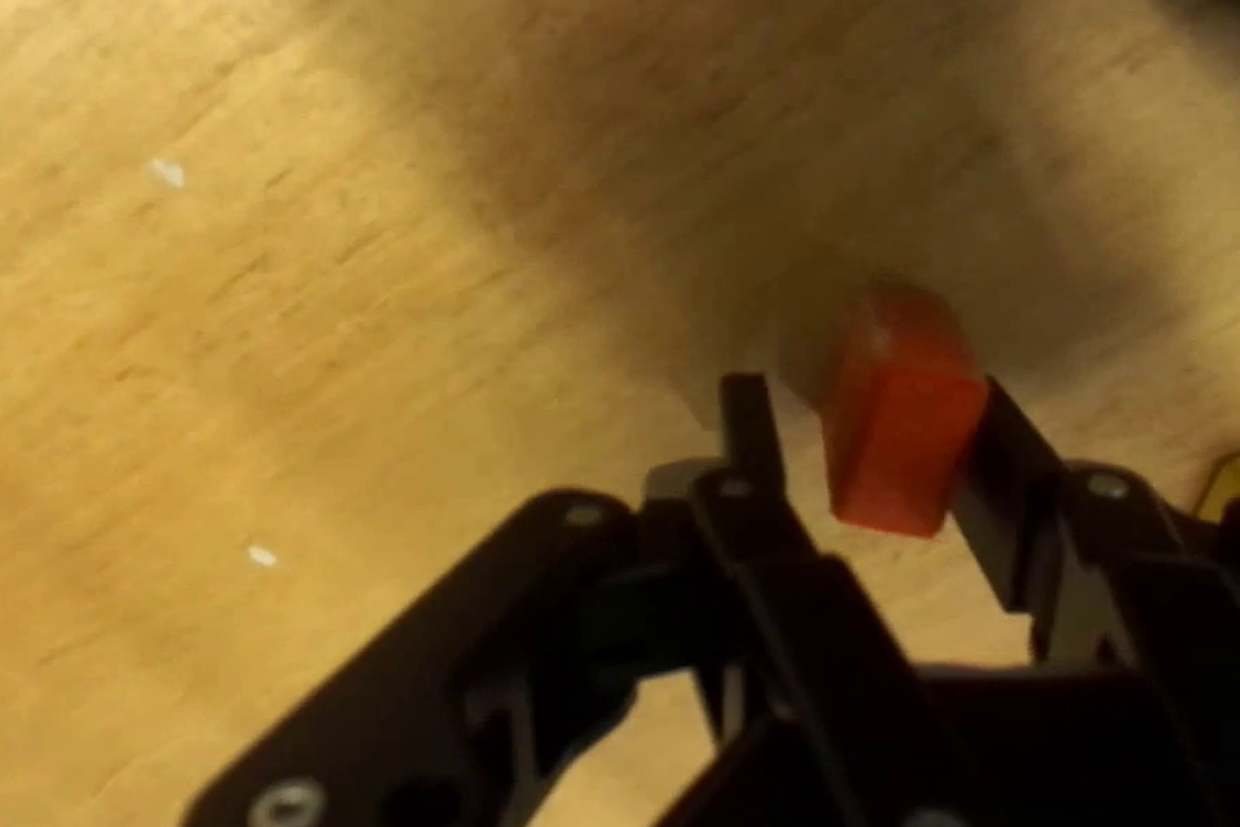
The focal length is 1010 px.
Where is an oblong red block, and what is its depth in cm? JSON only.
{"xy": [904, 451], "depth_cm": 15.1}
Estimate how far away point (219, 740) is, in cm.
20.9
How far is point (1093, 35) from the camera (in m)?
0.155
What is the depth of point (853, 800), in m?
0.070
